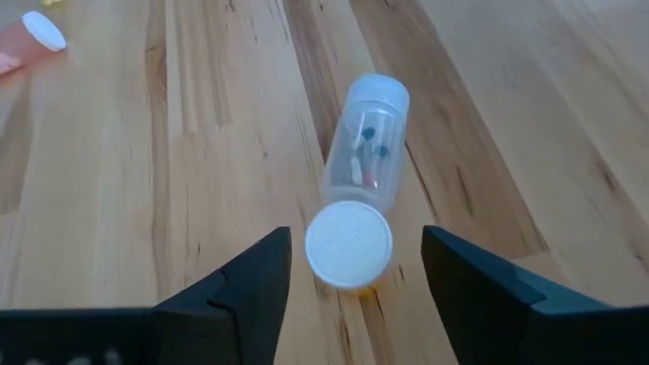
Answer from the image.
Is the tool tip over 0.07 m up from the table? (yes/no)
no
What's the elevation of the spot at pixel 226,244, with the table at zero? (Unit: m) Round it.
approx. 0.00 m
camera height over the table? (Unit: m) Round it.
approx. 0.16 m
